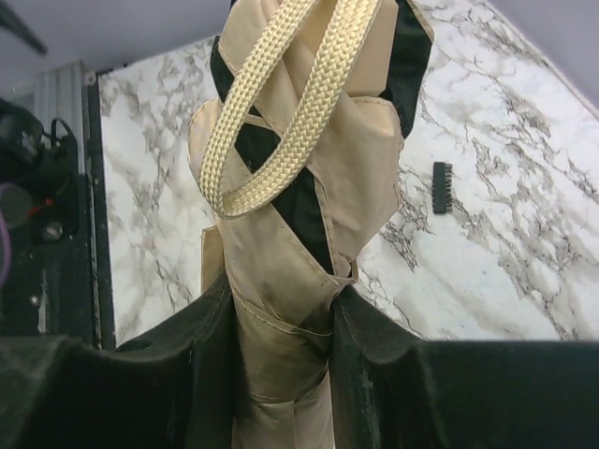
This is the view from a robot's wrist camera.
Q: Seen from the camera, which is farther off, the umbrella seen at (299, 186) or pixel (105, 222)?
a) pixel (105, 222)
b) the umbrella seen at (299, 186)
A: a)
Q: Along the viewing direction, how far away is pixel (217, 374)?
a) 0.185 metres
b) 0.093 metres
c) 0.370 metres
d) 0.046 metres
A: b)
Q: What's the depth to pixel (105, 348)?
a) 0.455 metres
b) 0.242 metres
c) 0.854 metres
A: a)
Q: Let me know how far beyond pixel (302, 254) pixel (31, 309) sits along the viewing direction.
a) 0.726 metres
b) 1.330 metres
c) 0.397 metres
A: c)
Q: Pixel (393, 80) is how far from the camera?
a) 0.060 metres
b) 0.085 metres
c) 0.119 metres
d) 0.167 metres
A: c)
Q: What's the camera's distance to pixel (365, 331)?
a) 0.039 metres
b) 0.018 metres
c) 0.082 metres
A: c)
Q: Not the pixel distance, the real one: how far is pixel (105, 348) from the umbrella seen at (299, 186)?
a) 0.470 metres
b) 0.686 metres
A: a)
